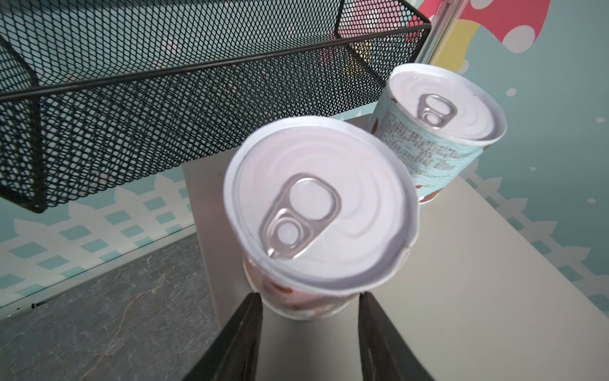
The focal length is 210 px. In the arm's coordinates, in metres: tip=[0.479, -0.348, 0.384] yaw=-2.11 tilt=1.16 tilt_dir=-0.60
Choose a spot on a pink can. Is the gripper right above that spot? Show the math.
Pink can: pixel (321, 211)
Where the gripper would land: (306, 306)
Offset right in the picture: about 0.001 m
Offset up in the picture: about 0.022 m
Picture right, in the arm's axes = (cos(yaw), sin(yaw)) = (cos(-2.11), sin(-2.11)) = (-0.513, -0.858)
Picture up, in the arm's axes = (-sin(yaw), cos(yaw)) = (0.858, -0.513)
Move = offset right * picture right + offset up * picture up = 0.001 * (-0.513, -0.858) + 0.022 * (0.858, -0.513) = (0.018, -0.012) m
Target = tip + move = (0.479, -0.348) + (0.018, -0.012) = (0.497, -0.360) m
Distance to move = sqrt(0.018^2 + (-0.012)^2) = 0.022 m
Lined up (within 0.02 m)? 0.022 >= 0.02, so no
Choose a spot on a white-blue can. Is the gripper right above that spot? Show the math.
White-blue can: pixel (442, 109)
Where the gripper would land: (306, 306)
Offset right in the picture: about 0.079 m
Offset up in the picture: about 0.094 m
Picture right, in the arm's axes = (cos(yaw), sin(yaw)) = (cos(-2.11), sin(-2.11)) = (-0.513, -0.858)
Picture up, in the arm's axes = (-sin(yaw), cos(yaw)) = (0.858, -0.513)
Move = offset right * picture right + offset up * picture up = 0.079 * (-0.513, -0.858) + 0.094 * (0.858, -0.513) = (0.040, -0.116) m
Target = tip + move = (0.479, -0.348) + (0.040, -0.116) = (0.519, -0.464) m
Distance to move = sqrt(0.040^2 + (-0.116)^2) = 0.123 m
Lined up (within 0.02 m)? 0.123 >= 0.02, so no
